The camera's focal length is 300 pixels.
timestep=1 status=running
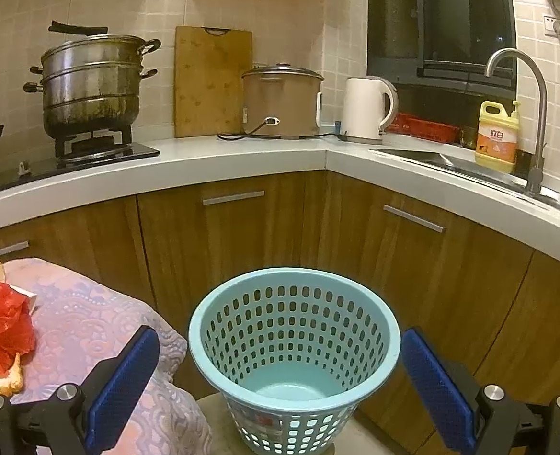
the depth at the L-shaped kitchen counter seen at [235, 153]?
0.579 meters
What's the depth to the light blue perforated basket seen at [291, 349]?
0.513 meters
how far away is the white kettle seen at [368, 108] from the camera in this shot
0.901 meters
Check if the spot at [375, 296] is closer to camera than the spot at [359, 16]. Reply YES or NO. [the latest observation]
YES
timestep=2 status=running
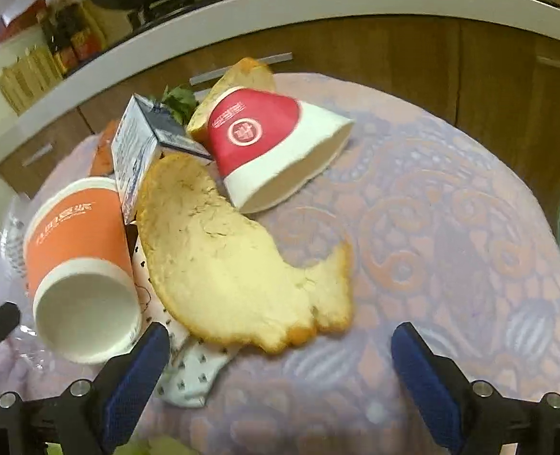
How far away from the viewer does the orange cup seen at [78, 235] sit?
0.118 meters
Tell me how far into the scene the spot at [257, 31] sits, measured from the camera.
0.307 meters
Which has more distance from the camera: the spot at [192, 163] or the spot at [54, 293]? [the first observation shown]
the spot at [192, 163]
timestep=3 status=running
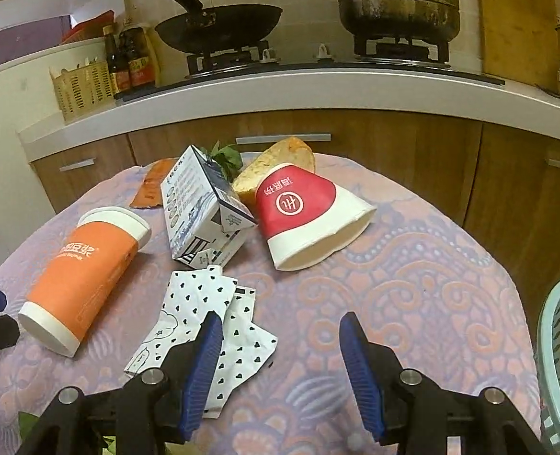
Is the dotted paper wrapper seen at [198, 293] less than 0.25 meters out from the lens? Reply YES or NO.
YES
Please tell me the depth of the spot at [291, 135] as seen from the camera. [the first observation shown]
0.889 meters
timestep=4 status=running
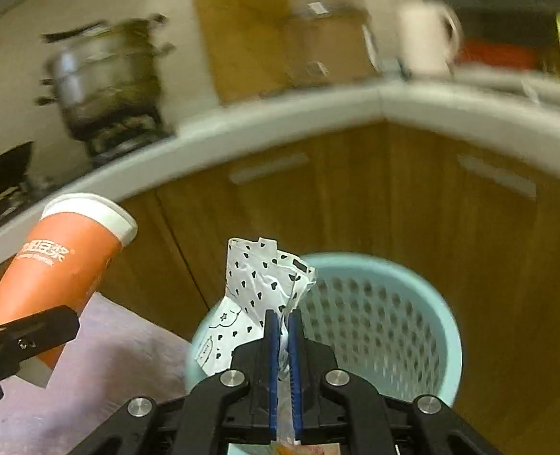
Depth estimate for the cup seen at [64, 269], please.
0.129 meters
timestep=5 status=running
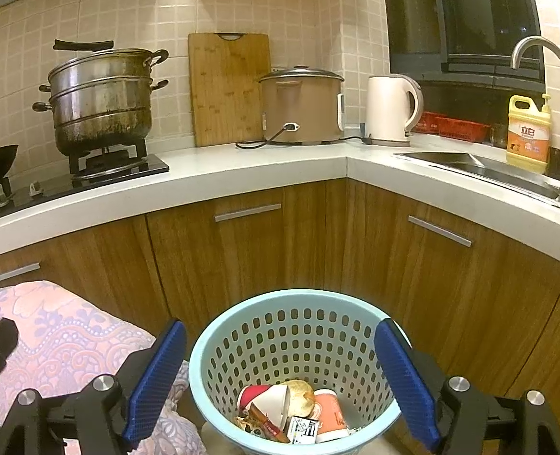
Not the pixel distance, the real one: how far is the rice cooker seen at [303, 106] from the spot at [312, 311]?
0.606 meters
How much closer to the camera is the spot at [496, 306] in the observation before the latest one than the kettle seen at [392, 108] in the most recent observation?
0.442 meters
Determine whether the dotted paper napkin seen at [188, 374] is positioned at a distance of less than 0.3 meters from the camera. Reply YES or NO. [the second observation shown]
YES
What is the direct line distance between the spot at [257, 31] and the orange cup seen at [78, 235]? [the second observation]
0.318 meters
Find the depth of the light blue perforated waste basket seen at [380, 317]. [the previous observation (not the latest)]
0.351 meters
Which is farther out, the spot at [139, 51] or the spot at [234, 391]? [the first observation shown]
the spot at [139, 51]
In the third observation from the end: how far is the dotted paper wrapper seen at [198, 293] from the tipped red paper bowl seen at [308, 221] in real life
0.093 meters
